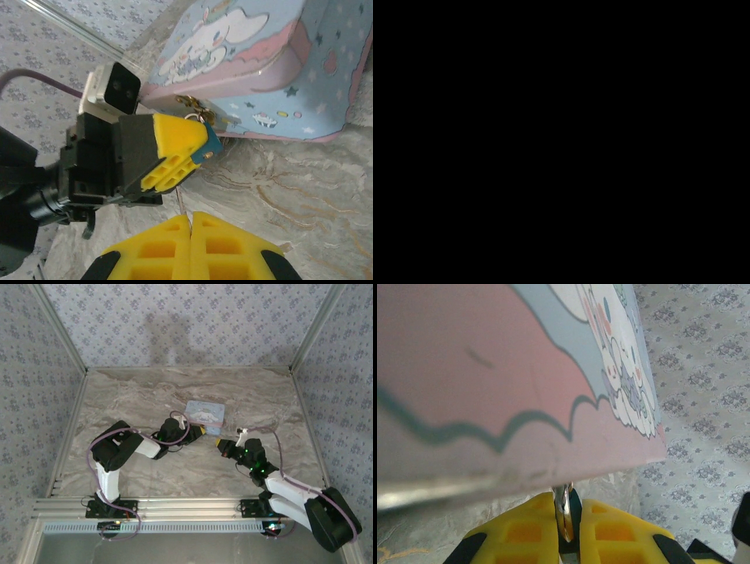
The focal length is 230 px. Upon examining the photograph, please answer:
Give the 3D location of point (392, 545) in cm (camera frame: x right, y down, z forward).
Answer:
(-6.6, 4.6, 8.6)

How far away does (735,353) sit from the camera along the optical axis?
1.694 ft

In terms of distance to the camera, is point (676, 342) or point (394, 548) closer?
point (394, 548)

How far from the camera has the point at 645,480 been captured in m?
0.62

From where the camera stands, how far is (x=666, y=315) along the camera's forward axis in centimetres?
56.9

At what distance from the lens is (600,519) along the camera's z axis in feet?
0.23

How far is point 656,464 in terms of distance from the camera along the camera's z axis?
605mm

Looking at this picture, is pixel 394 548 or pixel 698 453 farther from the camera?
pixel 698 453

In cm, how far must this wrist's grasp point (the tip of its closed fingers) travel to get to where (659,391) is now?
56.5

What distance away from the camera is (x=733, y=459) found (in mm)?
532

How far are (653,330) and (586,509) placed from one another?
2.016 feet

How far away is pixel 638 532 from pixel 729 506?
627 mm

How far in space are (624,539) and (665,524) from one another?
63.6cm

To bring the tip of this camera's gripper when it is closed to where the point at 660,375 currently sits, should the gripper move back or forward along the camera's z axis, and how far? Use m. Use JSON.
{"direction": "forward", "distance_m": 0.494}

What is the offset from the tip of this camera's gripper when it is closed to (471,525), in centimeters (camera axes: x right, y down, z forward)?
(-5.1, 1.8, 2.6)

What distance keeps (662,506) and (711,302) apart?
0.52 m

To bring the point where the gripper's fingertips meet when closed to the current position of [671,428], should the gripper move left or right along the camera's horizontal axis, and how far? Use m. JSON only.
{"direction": "right", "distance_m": 0.269}

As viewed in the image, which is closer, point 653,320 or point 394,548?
point 394,548

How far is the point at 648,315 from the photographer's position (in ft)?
1.93

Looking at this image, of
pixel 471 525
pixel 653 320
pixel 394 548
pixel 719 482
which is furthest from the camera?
pixel 653 320

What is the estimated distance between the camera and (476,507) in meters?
0.12

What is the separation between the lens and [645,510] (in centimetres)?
62.4

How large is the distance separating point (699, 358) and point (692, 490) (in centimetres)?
32.7

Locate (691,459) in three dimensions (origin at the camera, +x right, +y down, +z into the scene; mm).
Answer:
(314, 87, 569)

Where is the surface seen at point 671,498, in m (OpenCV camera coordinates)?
(0.274, 0.194, 0.595)

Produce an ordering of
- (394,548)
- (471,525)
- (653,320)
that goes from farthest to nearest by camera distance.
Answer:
(653,320)
(471,525)
(394,548)

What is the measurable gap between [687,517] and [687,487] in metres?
0.08
